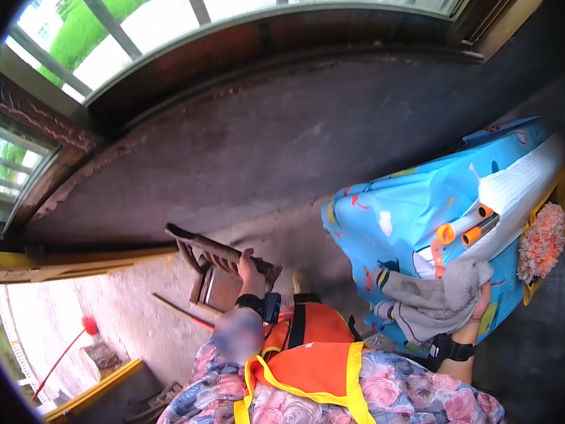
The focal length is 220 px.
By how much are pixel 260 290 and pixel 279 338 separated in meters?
0.132

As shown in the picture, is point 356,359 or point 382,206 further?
point 382,206

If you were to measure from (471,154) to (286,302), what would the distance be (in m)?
1.162

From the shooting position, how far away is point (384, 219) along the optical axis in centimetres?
41.6

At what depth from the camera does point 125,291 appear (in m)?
1.237

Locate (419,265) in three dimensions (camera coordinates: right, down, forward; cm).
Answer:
(26.9, 11.0, 35.7)

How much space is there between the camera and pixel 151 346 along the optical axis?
1.193 meters

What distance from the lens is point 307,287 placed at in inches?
46.43

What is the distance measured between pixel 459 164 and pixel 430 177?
0.218 feet

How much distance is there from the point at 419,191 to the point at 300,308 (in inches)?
17.67

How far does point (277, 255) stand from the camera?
1.226 meters

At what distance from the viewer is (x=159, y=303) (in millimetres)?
1233

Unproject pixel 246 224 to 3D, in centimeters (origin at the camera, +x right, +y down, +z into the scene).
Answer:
(-21.3, 7.3, 125.7)

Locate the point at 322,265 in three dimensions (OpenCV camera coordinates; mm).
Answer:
(222, 301, 1187)

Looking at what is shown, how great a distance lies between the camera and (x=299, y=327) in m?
0.463

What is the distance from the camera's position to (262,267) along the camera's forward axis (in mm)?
578

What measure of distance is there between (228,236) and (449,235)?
1125 millimetres

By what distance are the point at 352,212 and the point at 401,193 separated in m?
0.225

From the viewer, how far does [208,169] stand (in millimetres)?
393
